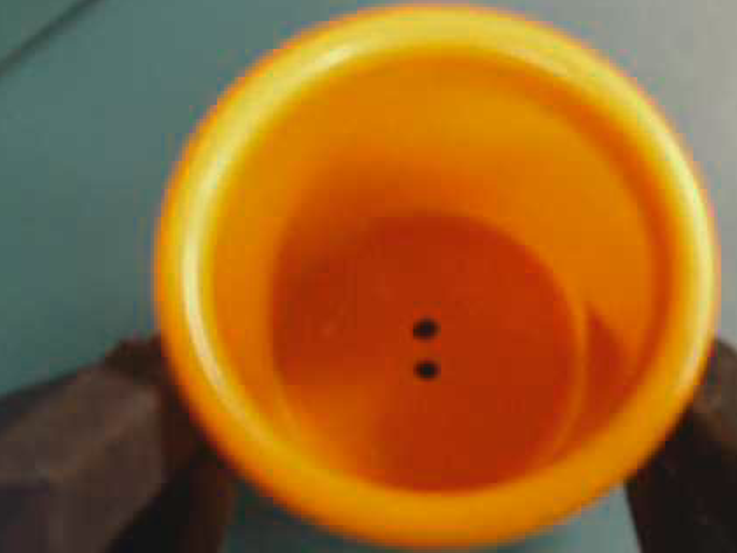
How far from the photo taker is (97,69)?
191 mm

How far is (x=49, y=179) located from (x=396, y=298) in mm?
65

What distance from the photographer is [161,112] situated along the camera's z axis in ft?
0.625

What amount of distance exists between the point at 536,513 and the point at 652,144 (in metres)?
0.040

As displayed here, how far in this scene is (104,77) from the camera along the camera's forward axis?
19.1 cm

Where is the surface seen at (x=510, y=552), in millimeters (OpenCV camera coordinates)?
(23, 44, 177)

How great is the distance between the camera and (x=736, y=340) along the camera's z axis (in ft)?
0.613

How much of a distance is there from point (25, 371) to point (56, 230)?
2.4 centimetres

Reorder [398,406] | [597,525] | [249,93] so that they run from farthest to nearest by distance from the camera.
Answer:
1. [597,525]
2. [398,406]
3. [249,93]

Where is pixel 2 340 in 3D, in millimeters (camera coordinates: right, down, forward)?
(-58, 10, 180)

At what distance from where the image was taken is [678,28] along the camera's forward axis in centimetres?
20.0

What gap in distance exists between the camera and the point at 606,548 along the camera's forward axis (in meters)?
0.178

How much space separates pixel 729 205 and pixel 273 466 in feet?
0.392

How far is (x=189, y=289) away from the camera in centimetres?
10.5

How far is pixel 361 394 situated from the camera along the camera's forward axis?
158 millimetres

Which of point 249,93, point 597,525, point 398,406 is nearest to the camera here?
point 249,93

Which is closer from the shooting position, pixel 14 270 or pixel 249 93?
pixel 249 93

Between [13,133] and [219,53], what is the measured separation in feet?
0.121

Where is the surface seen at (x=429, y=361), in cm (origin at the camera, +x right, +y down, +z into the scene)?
(0.9, 1.2, 15.9)

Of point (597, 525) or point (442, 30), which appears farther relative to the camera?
point (597, 525)

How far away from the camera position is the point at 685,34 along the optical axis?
7.85 inches

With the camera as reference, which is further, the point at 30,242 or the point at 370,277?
the point at 30,242

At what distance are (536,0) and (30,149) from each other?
0.091 m
